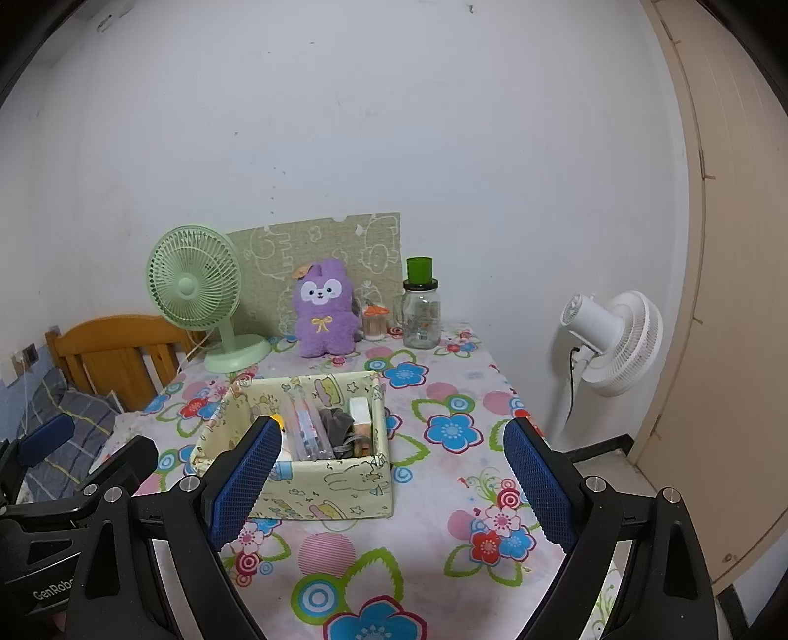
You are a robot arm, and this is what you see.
will need to grip the purple plush animal, how wide is it -> ~12.8 cm
depth of the purple plush animal -> ~62.5 cm
Depth to the white floor fan, please. -> ~59.8 cm
Please report the distance between the lens and the pale yellow cartoon-print box. -> ~24.9 cm
